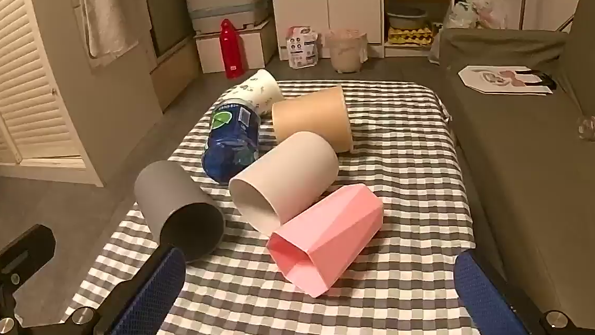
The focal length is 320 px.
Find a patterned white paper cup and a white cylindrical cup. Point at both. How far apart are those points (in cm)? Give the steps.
Patterned white paper cup: at (261, 87), depth ≈ 47.6 cm
White cylindrical cup: at (283, 178), depth ≈ 29.4 cm
Gap across the image ≈ 13.5 cm
Depth gap = 47.6 − 29.4 = 18.2 cm
Total distance = √(gap across the image² + depth gap²) = √(13.5² + 18.2²) = 22.7 cm
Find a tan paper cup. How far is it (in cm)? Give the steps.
Pixel: (312, 116)
Edges: (274, 133), (348, 117)
Apparent size = √((348 − 274)² + (133 − 117)²) = 76 px
Physical size ≈ 8.8 cm
Depth = focal length × physical size / apparent size = 320 × 8.8 / 76 = 37.1 cm
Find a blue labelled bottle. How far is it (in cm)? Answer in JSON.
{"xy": [231, 139], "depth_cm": 35.3}
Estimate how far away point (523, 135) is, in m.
0.762
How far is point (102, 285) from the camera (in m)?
0.261
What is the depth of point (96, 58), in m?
1.094
